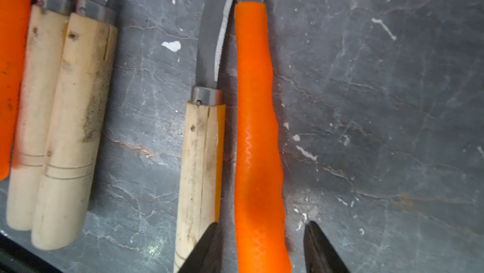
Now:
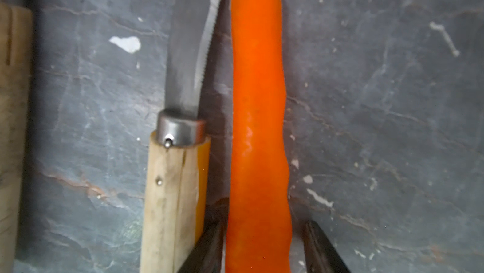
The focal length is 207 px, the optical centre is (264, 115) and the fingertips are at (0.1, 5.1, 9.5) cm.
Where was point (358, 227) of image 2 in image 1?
[339, 177]
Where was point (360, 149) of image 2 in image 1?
[332, 112]
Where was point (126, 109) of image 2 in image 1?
[170, 90]
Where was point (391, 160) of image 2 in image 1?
[358, 120]
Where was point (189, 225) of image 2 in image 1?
[212, 161]
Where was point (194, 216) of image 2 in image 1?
[216, 156]
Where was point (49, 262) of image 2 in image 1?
[108, 211]
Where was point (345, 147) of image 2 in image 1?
[321, 111]
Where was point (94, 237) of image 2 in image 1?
[141, 190]
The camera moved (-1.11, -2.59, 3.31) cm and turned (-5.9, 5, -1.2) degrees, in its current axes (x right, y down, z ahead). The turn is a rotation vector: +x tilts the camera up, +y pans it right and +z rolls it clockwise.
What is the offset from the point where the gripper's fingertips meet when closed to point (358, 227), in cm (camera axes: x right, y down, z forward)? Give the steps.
In image 1: (339, 177)
Lens distortion: small
With the camera's turn undone = (339, 177) rotated by (5.9, -5, 1.2) degrees = (317, 154)
Shift in y = 154 - 227 = -73 px
Pixels from centre = 154 - 115 = 39 px
Depth = (focal length * move down - pixels from centre * move ahead) / shift = (207 * (-2.59) - 39 * 3.31) / (-73) = (-536.13 - 129.09) / (-73) = -665.22 / (-73) = 9.1 cm
Right of the camera ≈ 4.2 cm
Down from the camera ≈ 4.6 cm
From the fingertips = (right, down, depth) - fingertips = (4.2, 4.6, 9.1) - (0.1, 5.1, 9.5) = (4.1, -0.5, -0.4) cm
Would the fingertips close on that exact spot? maybe
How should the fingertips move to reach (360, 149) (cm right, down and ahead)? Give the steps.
In image 1: (332, 112)
Lens distortion: small
With the camera's turn undone = (332, 112) rotated by (5.9, -5, 1.2) degrees = (313, 92)
Shift in y = 92 - 149 = -57 px
Pixels from centre = 92 - 115 = -23 px
Depth = (focal length * move down - pixels from centre * move ahead) / shift = (207 * (-2.59) - (-23) * 3.31) / (-57) = (-536.13 - (-76.13)) / (-57) = -460 / (-57) = 8.1 cm
Right of the camera = (x - centre x) * depth / focal length = (360 - 264) * 8.1 / 207 = 3.8 cm
Down from the camera = (y - centre y) * depth / focal length = (149 - 115) * 8.1 / 207 = 1.3 cm
From the fingertips = (right, down, depth) - fingertips = (3.8, 1.3, 8.1) - (0.1, 5.1, 9.5) = (3.7, -3.8, -1.4) cm
Would the fingertips close on that exact spot? no
